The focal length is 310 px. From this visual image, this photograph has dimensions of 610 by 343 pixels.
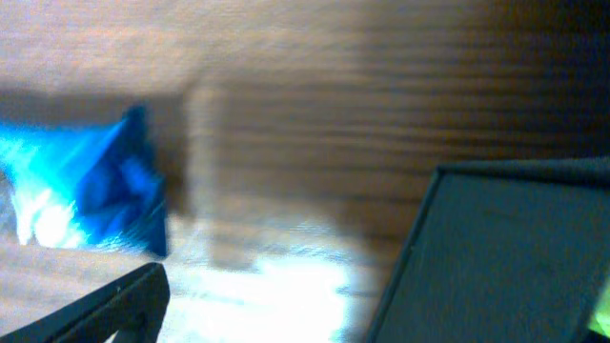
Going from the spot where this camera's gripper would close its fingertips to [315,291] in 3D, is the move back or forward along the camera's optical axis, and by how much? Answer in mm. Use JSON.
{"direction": "forward", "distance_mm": 36}

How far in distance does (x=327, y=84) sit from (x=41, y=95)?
12.4 cm

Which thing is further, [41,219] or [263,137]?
[263,137]

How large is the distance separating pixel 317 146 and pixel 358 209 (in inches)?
1.23

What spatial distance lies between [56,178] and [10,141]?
0.064 feet

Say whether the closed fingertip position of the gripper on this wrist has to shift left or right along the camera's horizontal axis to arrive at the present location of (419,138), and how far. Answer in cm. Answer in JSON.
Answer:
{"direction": "right", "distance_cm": 4.7}

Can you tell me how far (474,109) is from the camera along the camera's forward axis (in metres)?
0.125

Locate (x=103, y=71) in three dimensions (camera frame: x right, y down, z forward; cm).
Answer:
(-8.8, -4.3, 13.2)

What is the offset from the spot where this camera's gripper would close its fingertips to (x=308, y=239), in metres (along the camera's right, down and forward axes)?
(0.001, -0.005, 0.035)

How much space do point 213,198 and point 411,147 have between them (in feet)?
0.280

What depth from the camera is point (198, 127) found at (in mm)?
131

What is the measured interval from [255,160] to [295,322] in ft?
0.235

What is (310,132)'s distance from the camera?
128 mm

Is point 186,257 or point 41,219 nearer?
point 41,219

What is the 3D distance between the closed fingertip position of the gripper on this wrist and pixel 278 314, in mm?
48

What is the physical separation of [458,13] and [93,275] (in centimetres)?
19.1

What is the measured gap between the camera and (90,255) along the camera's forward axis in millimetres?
136

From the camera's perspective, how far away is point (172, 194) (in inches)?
5.22

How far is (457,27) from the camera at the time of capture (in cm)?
12.3

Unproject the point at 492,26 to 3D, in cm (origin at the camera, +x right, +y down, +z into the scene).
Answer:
(7.4, -5.8, 12.3)

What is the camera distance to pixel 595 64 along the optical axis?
0.121m

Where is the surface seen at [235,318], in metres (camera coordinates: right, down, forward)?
(-0.031, 0.064, 0.134)

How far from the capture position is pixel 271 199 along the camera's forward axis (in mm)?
131

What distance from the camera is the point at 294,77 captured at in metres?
0.128
